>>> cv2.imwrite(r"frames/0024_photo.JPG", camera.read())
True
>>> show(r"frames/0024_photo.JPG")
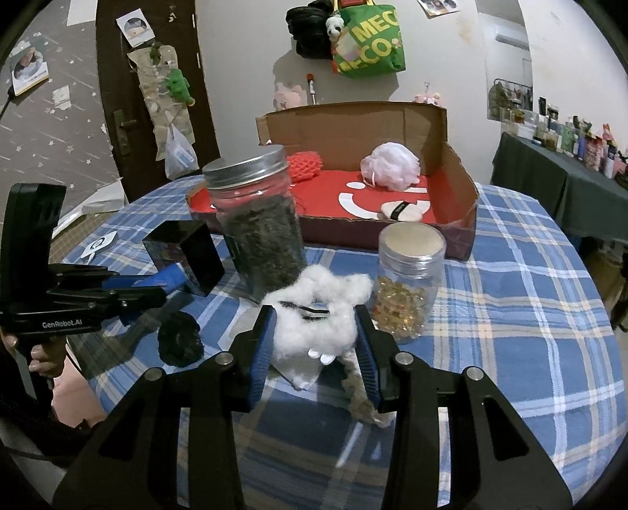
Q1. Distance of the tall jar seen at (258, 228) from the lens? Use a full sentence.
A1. Relative to the camera, the tall jar seen at (258, 228) sits at a depth of 151 millimeters.

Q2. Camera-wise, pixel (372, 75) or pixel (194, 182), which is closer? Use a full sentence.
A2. Of pixel (372, 75) and pixel (194, 182), the camera is closer to pixel (194, 182).

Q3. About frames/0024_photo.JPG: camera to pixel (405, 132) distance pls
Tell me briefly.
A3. Pixel (405, 132) is at a depth of 378 millimeters.

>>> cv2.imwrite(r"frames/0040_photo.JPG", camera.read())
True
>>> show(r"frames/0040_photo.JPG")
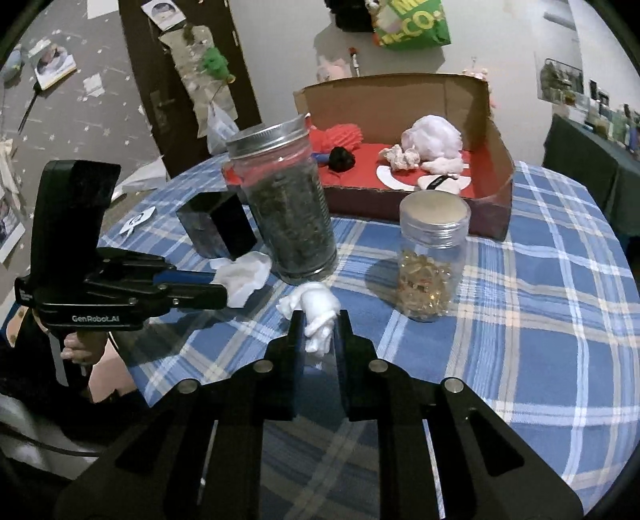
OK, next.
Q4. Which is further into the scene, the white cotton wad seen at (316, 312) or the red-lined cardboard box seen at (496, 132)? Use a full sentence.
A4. Looking at the white cotton wad seen at (316, 312) and the red-lined cardboard box seen at (496, 132), the one further back is the red-lined cardboard box.

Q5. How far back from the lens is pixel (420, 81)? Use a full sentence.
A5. Relative to the camera, pixel (420, 81) sits at a depth of 317 millimeters.

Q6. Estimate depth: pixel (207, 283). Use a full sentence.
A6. From the viewpoint of this photo, pixel (207, 283) is 162 millimeters away.

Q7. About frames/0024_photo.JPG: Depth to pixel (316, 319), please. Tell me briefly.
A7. Pixel (316, 319) has a depth from the camera of 118 millimeters.

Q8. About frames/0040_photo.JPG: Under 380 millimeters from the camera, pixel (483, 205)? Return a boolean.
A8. true

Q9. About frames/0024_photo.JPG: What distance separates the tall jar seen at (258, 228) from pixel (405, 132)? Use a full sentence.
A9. Pixel (405, 132) lies at a distance from the tall jar seen at (258, 228) of about 364 millimeters.

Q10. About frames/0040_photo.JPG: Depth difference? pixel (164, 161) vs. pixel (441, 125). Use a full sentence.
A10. Pixel (164, 161) is farther from the camera than pixel (441, 125) by 785 millimeters.

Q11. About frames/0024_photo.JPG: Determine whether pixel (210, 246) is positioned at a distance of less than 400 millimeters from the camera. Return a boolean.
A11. true

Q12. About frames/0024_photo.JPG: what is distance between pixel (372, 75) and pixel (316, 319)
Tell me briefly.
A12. Pixel (372, 75) and pixel (316, 319) sit about 1215 millimeters from each other.

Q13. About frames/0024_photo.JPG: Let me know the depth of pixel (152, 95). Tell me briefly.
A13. Along the camera's viewing axis, pixel (152, 95) is 946 millimeters out.

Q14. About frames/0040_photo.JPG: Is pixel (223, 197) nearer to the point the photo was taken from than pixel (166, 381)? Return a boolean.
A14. false

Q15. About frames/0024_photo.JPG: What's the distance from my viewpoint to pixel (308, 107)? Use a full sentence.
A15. Seen from the camera, pixel (308, 107) lies at a depth of 416 millimeters.

